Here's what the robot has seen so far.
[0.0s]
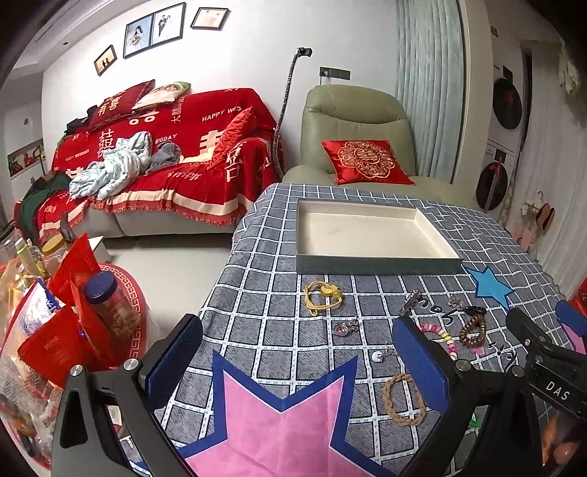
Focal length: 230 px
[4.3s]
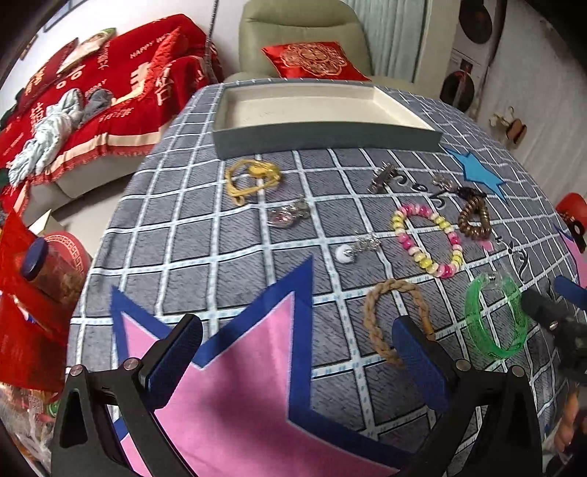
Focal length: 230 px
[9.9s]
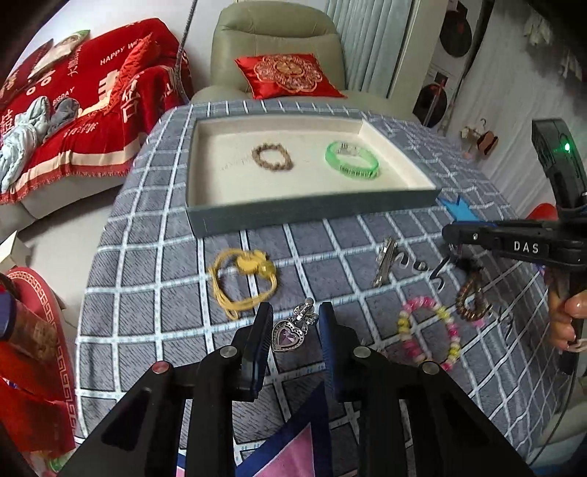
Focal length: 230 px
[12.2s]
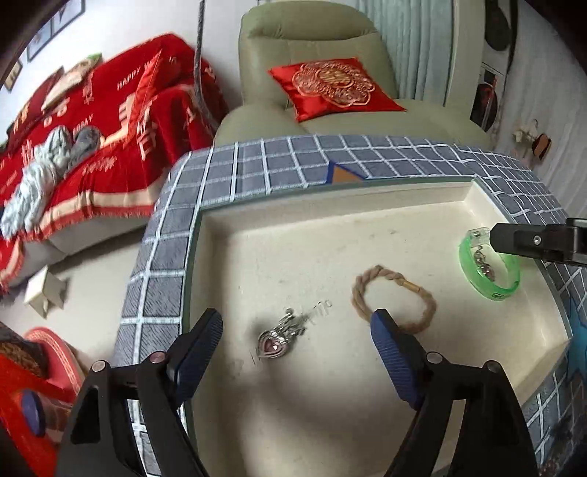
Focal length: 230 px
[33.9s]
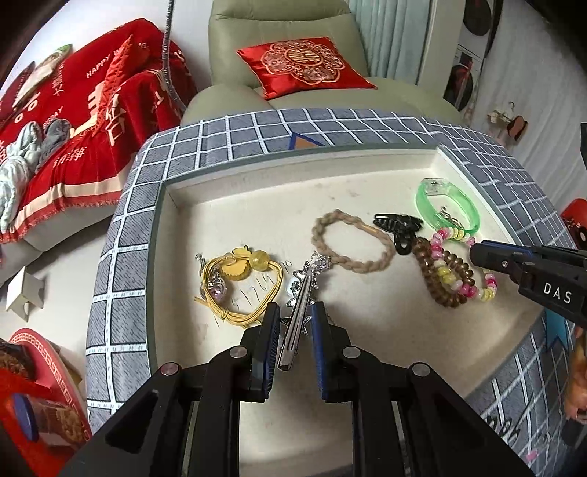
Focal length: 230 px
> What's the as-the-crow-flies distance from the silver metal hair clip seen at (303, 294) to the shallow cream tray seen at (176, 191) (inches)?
5.1in.
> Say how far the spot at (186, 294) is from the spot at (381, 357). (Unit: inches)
5.1in.
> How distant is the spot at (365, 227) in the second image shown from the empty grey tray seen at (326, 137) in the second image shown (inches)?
4.6in.
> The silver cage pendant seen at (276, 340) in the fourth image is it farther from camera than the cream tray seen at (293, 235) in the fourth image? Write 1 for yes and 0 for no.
0
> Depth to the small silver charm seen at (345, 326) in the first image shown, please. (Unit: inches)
9.8in.
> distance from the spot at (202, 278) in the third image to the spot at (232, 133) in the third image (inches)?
9.7in.
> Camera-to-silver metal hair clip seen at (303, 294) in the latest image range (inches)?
5.2in.
